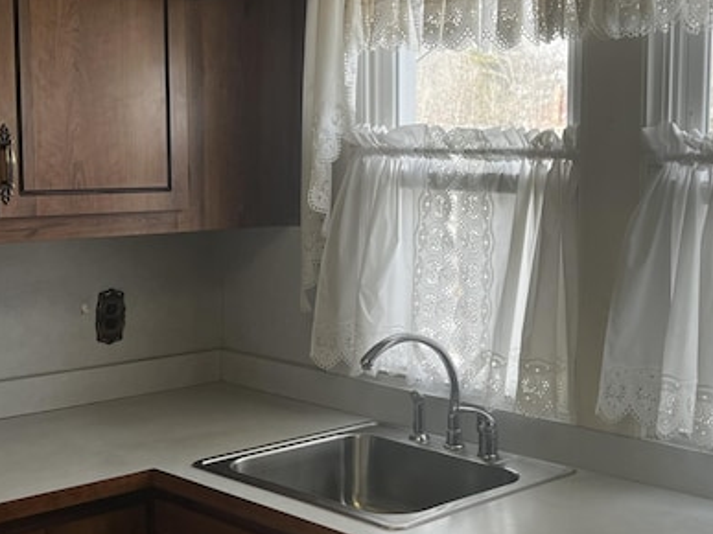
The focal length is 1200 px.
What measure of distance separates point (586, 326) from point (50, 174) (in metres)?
1.19

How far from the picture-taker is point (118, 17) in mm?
2709

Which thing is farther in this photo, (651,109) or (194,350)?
(194,350)

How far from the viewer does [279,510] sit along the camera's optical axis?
2230mm

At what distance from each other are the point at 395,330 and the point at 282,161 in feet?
1.87

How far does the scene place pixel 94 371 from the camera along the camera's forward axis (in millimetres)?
3132

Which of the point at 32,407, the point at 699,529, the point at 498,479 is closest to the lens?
the point at 699,529

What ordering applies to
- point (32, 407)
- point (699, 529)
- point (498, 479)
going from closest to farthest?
point (699, 529)
point (498, 479)
point (32, 407)

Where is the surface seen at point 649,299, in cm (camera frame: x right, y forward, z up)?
(55, 223, -6)

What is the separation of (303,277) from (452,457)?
2.12 ft

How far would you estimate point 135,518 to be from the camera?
254 centimetres

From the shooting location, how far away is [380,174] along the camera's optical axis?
275cm

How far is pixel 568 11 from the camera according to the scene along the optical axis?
2.30 meters

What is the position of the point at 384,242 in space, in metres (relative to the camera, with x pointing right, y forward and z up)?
(0.06, 2.74, 0.06)

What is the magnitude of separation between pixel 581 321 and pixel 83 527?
108cm

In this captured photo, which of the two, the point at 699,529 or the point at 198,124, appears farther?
the point at 198,124

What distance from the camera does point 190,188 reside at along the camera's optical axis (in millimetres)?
2870

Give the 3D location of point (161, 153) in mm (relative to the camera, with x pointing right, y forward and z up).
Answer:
(-451, 2806, 263)

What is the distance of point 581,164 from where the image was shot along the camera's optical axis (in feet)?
7.76

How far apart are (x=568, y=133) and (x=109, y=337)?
139cm

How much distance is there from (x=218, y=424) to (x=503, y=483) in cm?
78

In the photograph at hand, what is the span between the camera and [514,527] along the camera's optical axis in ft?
6.89

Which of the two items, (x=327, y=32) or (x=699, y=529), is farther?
(x=327, y=32)
